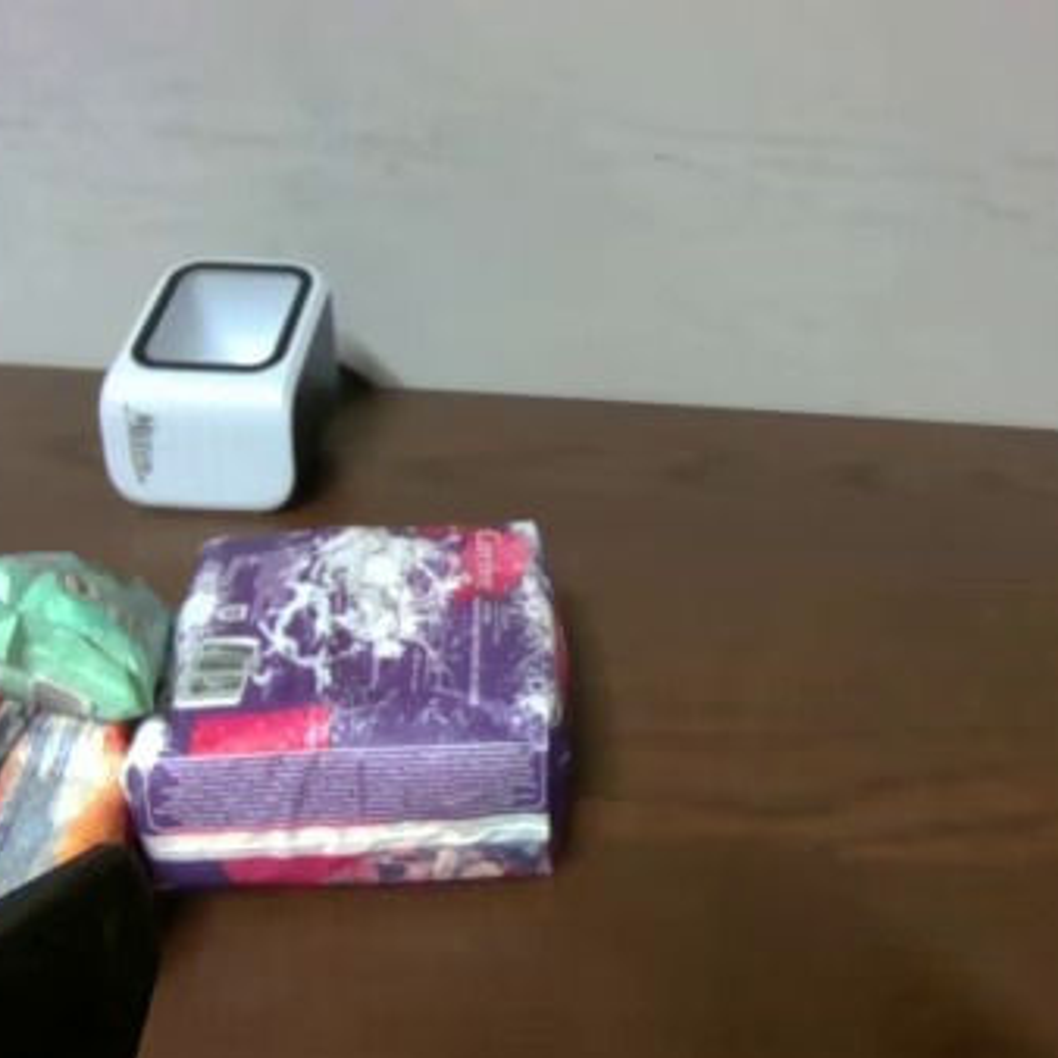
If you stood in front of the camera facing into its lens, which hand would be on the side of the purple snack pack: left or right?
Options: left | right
right
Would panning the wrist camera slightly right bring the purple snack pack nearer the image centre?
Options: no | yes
no
